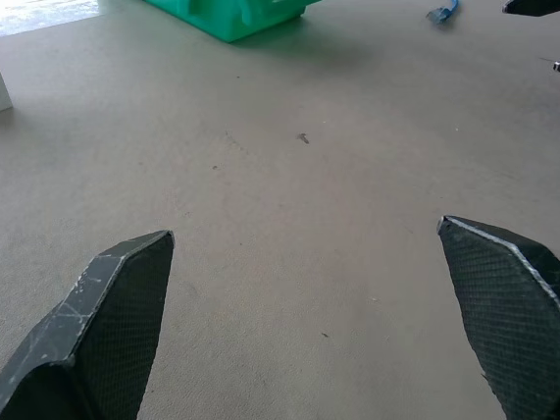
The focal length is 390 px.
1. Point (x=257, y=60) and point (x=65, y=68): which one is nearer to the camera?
point (x=65, y=68)
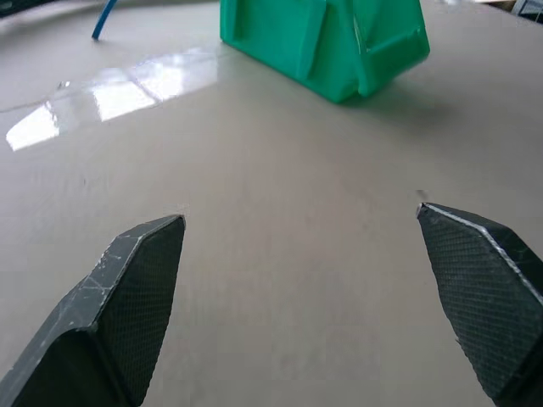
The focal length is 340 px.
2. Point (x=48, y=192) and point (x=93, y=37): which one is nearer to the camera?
point (x=48, y=192)
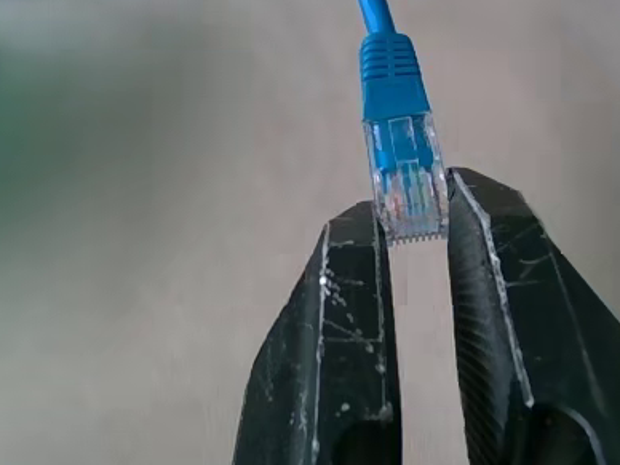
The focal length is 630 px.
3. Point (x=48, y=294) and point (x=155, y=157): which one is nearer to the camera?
point (x=48, y=294)
